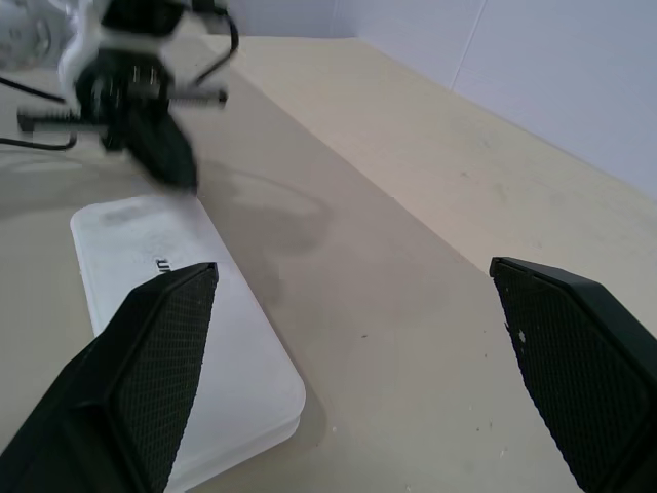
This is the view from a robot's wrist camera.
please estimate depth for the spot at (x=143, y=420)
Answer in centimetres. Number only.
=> 6
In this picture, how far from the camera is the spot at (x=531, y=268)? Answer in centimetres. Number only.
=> 9
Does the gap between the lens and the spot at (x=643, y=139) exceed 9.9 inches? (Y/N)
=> Y
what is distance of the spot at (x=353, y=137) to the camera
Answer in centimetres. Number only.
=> 51
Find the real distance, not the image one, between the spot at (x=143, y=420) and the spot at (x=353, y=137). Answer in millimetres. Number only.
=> 484
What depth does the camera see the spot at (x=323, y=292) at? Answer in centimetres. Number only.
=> 30
